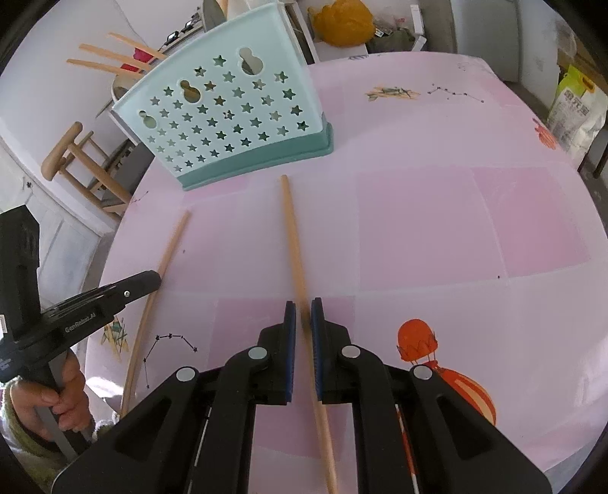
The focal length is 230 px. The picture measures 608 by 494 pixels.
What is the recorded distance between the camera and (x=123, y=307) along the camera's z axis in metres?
0.138

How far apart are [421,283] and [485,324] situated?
0.047 meters

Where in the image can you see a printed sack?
(577,110)

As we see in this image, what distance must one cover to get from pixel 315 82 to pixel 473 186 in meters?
0.294

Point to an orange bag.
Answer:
[338, 19]

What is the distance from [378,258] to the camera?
0.448ft

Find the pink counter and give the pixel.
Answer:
(436, 227)

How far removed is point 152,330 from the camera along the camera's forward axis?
167 millimetres

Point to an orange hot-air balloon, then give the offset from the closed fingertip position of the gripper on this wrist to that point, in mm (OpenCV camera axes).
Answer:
(418, 338), offset (61, 9, -23)

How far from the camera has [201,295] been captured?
0.167 m

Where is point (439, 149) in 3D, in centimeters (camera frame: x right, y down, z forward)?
(11.8, -8.7, 16.1)

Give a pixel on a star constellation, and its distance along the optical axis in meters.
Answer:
(170, 336), 0.158 meters

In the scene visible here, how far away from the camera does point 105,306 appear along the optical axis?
0.115 metres

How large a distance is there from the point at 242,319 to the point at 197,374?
80mm

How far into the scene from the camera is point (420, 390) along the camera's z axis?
57mm

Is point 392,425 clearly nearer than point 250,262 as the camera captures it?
Yes

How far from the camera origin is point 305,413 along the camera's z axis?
0.345ft

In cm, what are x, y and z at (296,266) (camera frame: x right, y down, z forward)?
(-0.3, 1.0, 15.0)

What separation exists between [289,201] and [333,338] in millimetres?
119

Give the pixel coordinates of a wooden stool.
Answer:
[76,160]

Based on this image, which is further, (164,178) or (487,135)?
(164,178)

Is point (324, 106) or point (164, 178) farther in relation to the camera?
point (164, 178)

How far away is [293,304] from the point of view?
11.8 cm
